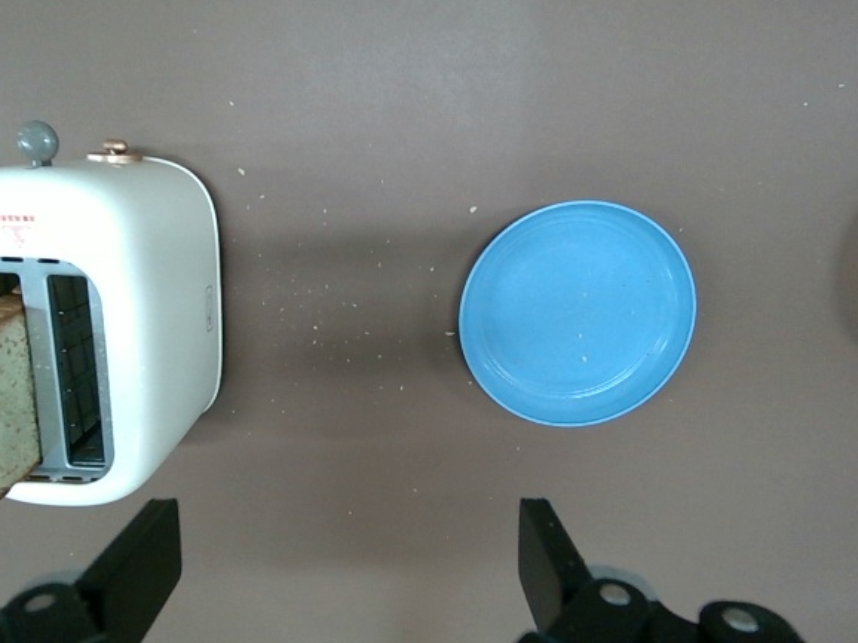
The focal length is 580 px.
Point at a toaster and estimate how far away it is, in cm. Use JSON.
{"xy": [104, 238], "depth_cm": 33.7}
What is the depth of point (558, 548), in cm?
12.1
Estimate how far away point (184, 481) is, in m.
0.557
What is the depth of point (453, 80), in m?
0.460
